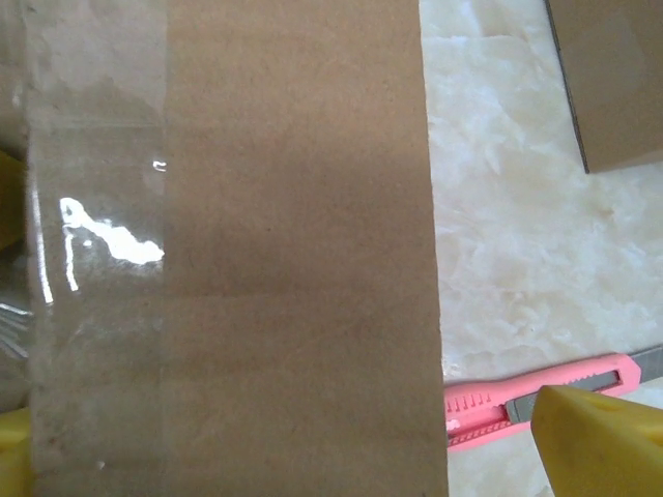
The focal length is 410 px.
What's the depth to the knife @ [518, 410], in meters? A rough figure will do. It's roughly 0.24 meters from the lens.
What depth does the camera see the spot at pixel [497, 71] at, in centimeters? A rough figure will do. 26 centimeters.
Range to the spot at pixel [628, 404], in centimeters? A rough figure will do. Approximately 8 centimeters.
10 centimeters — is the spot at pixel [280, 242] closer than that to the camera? yes
